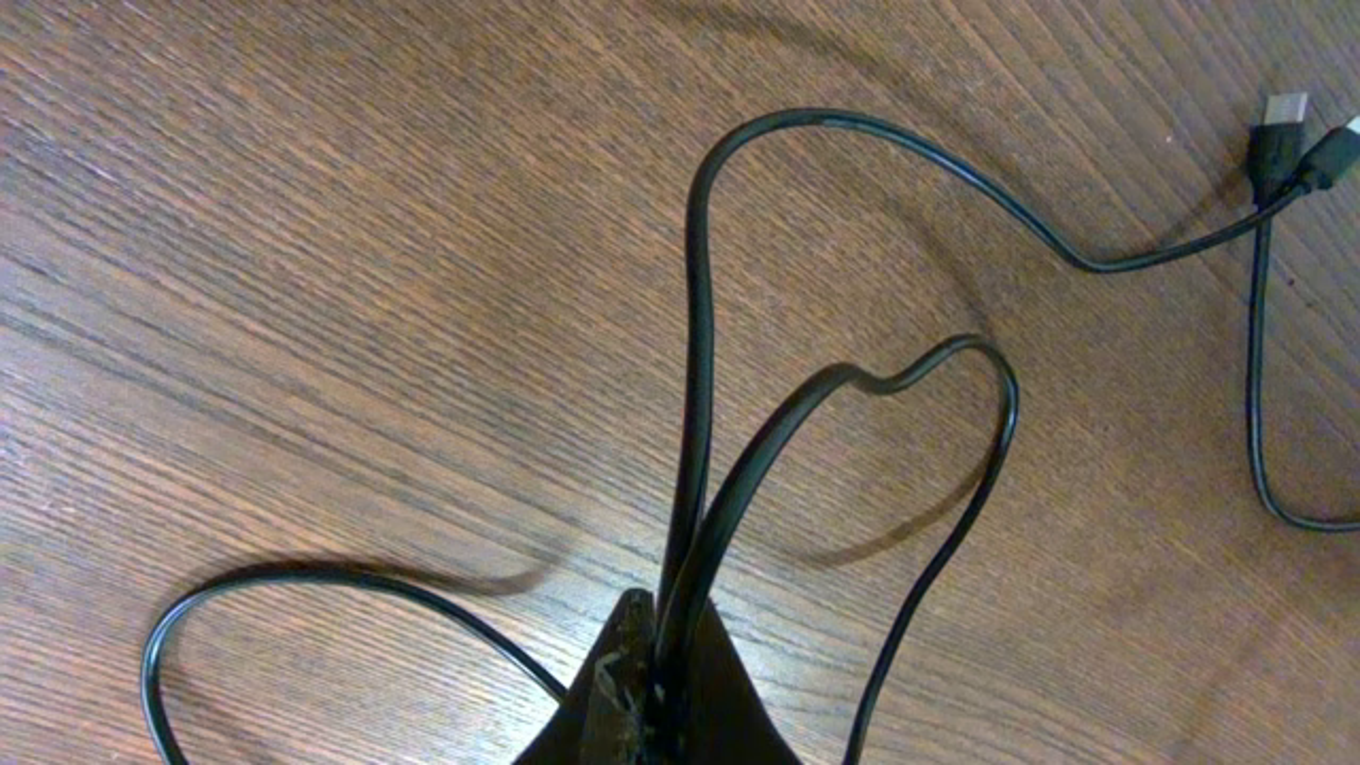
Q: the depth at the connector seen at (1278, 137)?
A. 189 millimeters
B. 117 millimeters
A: A.
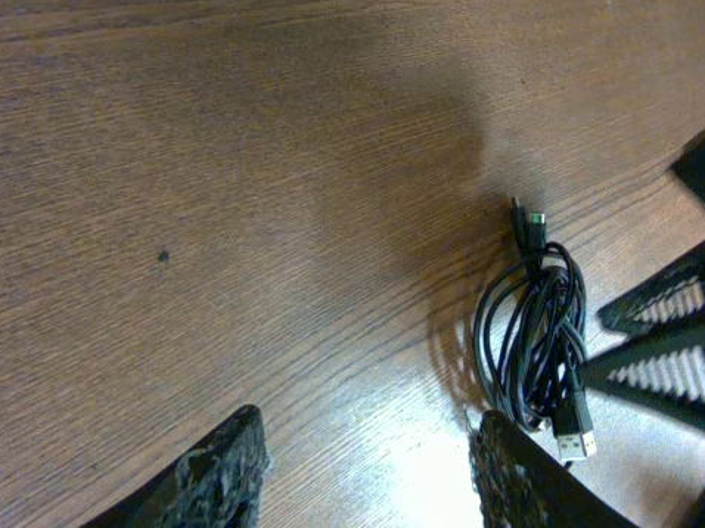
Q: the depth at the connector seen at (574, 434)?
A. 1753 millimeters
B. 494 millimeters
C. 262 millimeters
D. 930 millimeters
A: C.
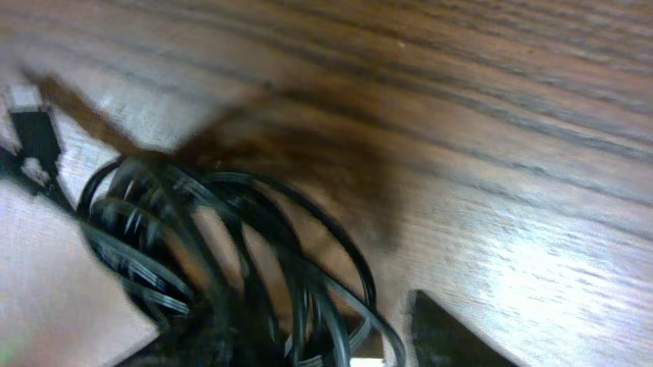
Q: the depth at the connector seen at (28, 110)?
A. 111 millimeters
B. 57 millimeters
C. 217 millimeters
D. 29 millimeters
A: A.
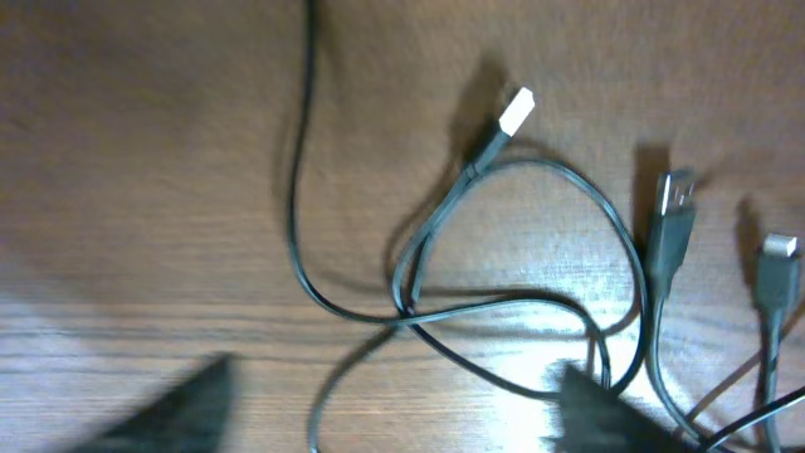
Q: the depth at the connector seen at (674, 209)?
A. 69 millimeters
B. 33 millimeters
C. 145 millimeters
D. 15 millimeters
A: C.
